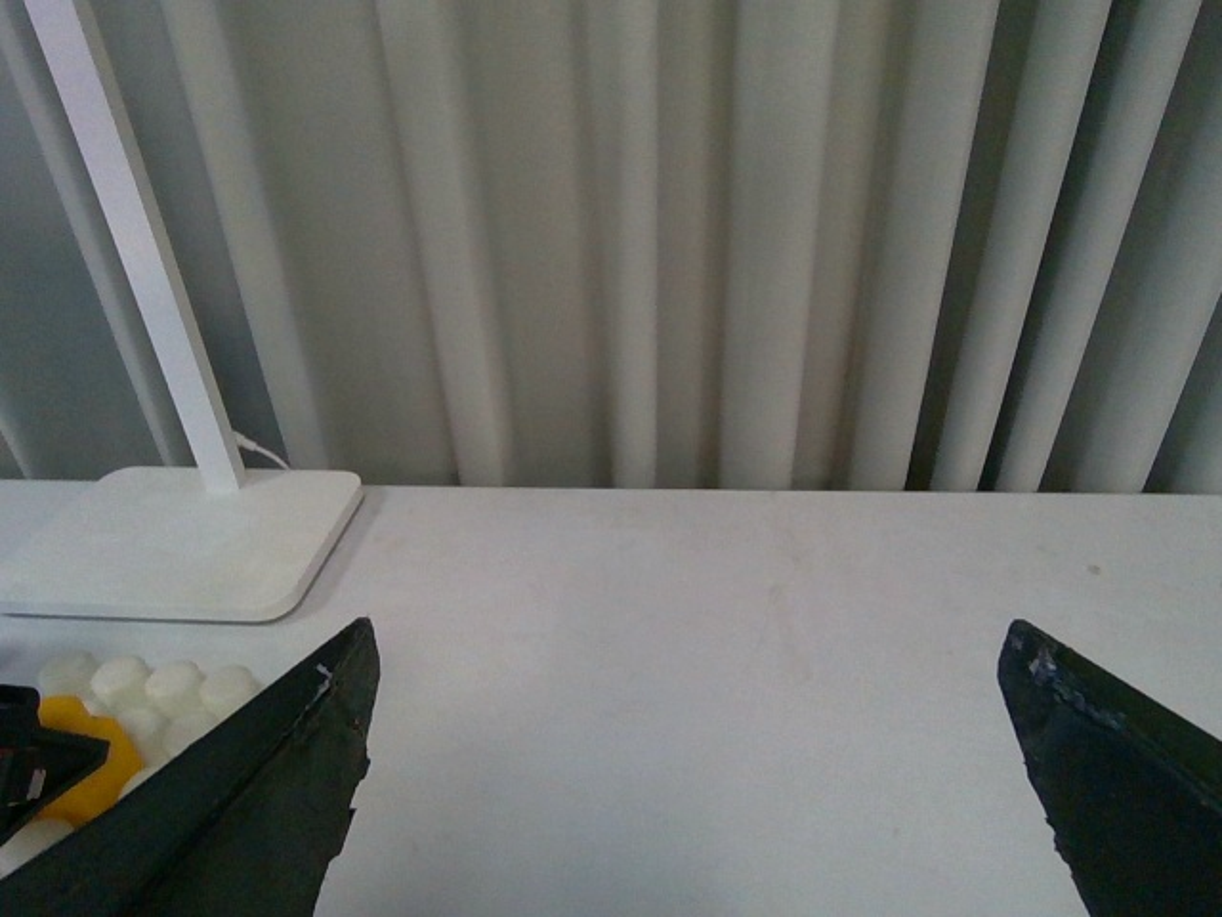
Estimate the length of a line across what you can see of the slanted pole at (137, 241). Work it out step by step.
Real span: about 3.1 cm
Edge pixels: (118, 249), (164, 232)
Span in pixels = sqrt((164 - 118)^2 + (249 - 232)^2) = 49 px
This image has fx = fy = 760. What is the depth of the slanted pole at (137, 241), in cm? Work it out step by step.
Depth = focal length * real span / span in pixels = 760 * 3.1 / 49 = 48.1 cm
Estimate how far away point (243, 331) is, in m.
0.617
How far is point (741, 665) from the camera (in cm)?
42.8
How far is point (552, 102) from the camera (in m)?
0.518
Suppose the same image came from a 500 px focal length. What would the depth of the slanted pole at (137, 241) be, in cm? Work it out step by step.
Depth = focal length * real span / span in pixels = 500 * 3.1 / 49 = 31.6 cm
